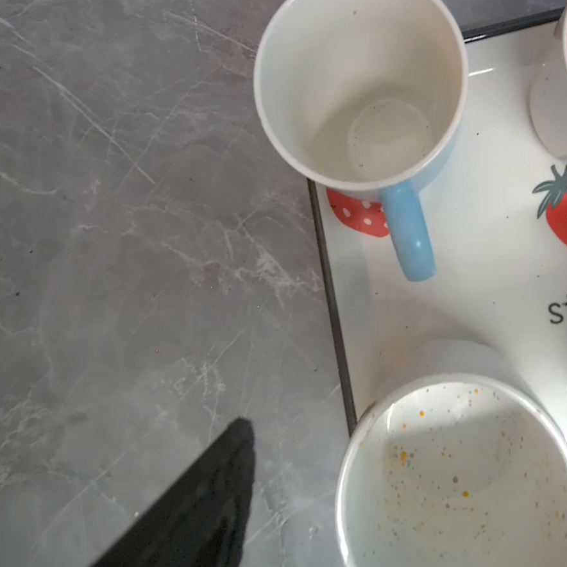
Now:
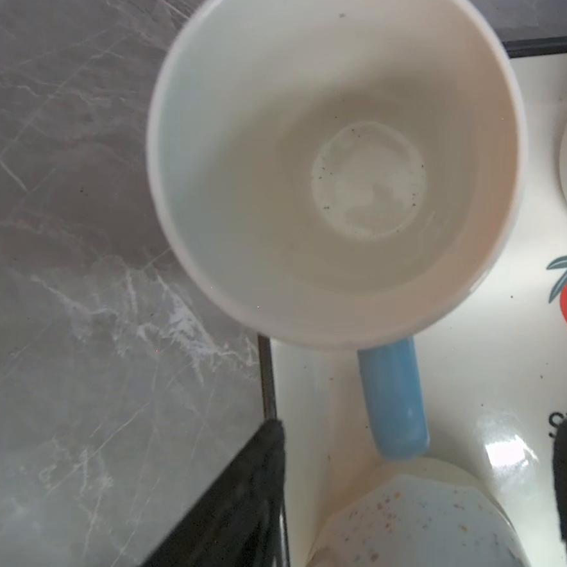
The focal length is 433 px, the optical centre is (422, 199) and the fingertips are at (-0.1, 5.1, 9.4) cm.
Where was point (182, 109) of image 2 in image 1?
[268, 89]
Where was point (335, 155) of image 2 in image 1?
[362, 127]
